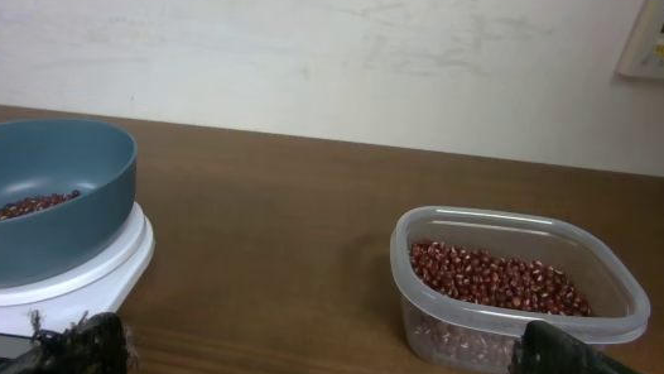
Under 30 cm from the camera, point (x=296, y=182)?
No.
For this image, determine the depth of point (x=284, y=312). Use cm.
About 32 cm.
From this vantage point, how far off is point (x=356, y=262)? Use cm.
About 38 cm from the camera.
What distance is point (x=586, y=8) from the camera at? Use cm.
I'd estimate 51 cm.
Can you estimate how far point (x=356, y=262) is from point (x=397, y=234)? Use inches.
Roughly 4 in in a straight line.
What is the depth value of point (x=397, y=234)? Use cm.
30 cm, roughly.
